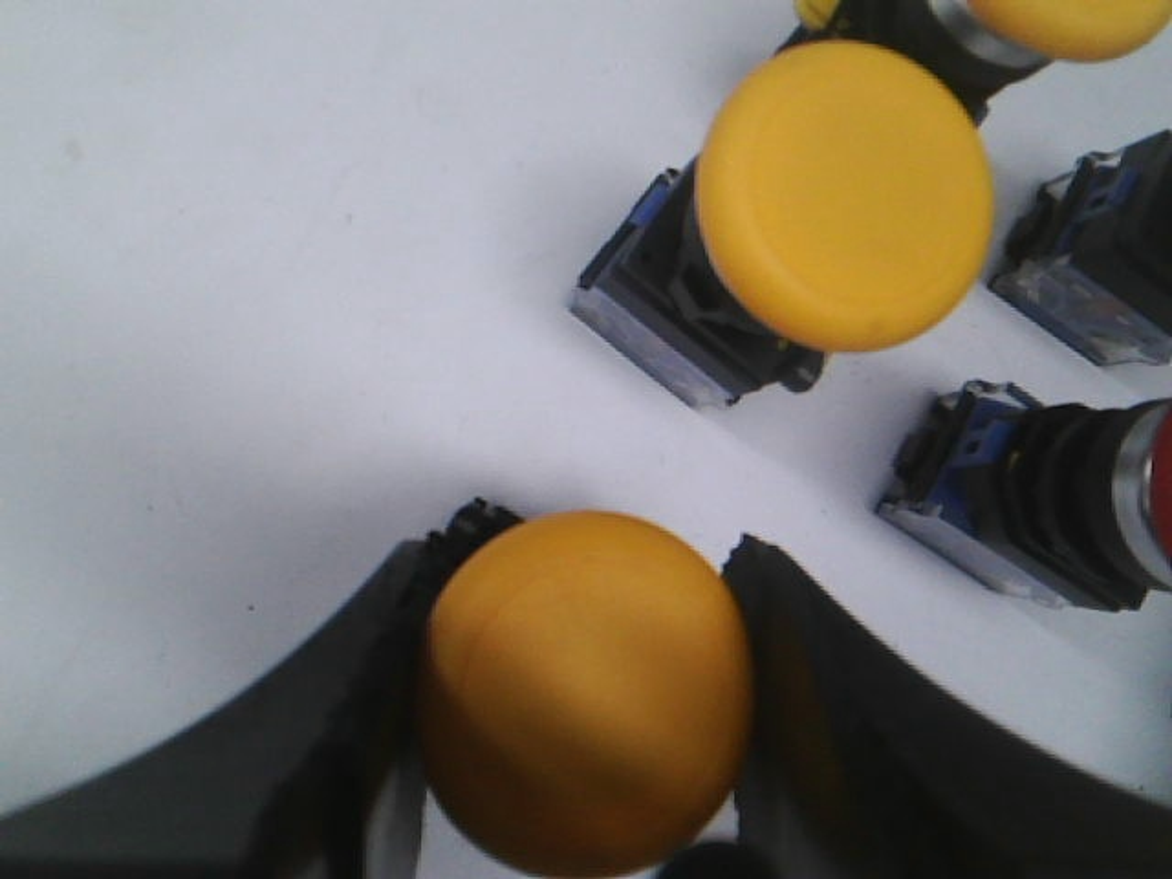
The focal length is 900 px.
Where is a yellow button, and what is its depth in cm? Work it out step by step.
Location: (845, 182)
Edge pixels: (737, 90), (952, 305)
Apparent size = sqrt((952 - 737)**2 + (305 - 90)**2) = 304 px
True size ~ 3.7 cm
Depth = focal length * true size / apparent size = 900 * 3.7 / 304 = 11.0 cm
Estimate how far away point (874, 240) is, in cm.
10.9
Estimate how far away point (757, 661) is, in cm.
10.6
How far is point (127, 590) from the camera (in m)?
0.16
